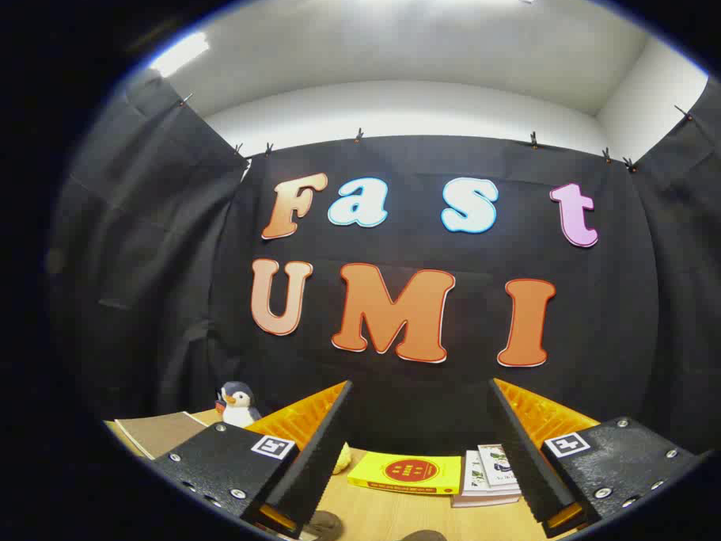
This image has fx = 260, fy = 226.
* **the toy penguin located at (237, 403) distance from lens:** 0.59 meters
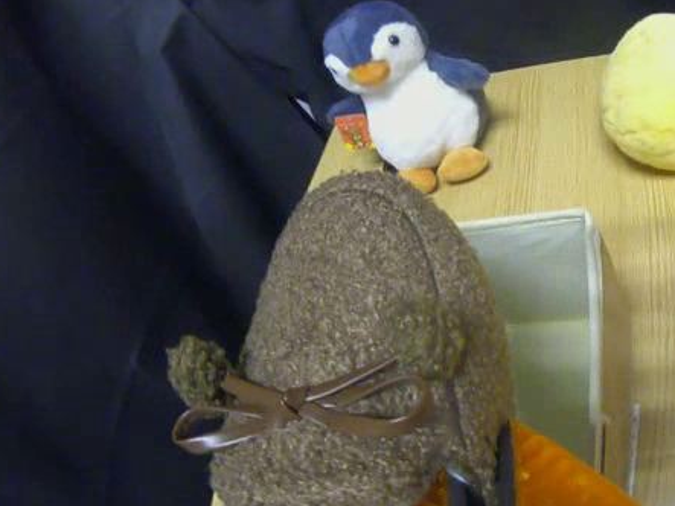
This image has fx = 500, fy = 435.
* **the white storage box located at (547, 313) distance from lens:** 0.33 meters
